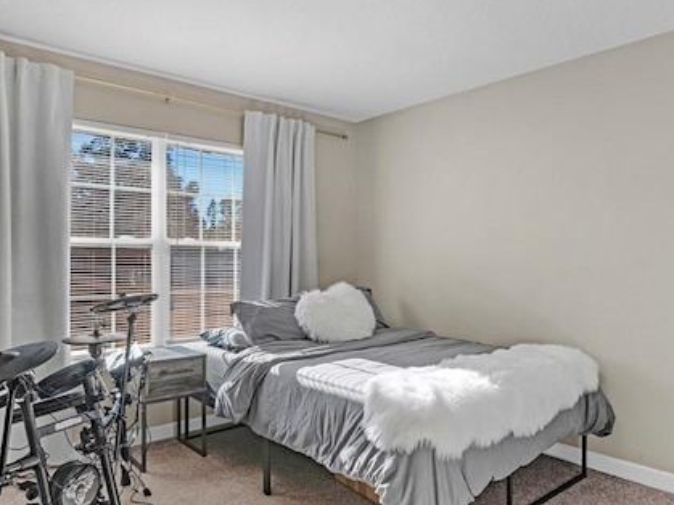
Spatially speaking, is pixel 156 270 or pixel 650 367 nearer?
pixel 650 367

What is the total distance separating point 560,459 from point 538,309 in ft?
3.08

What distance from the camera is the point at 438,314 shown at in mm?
4086

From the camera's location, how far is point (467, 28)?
2847 mm

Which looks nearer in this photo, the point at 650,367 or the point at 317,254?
the point at 650,367

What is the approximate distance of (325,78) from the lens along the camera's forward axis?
3.66 m

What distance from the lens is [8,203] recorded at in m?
2.93

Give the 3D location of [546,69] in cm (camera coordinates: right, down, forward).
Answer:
(136, -119, 340)

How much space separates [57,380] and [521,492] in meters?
2.33

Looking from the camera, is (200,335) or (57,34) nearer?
(57,34)

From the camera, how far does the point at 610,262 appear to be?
3.08m

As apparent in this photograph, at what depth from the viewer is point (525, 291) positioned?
3499mm

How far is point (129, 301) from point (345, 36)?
72.5 inches

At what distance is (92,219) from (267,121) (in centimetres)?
150

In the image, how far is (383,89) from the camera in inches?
153

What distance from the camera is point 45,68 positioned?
123 inches

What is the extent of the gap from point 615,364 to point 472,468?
1462 mm

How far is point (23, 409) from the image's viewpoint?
1826mm

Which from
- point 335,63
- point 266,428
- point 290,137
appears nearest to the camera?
point 266,428

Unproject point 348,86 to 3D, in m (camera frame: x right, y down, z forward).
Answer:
(0.08, -1.21, 3.82)

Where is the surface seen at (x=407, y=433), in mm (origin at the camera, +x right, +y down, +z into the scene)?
(269, 687, 1971)

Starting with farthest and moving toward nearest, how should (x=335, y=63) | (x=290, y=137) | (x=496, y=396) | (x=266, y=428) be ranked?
1. (x=290, y=137)
2. (x=335, y=63)
3. (x=266, y=428)
4. (x=496, y=396)

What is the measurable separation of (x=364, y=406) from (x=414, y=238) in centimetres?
227
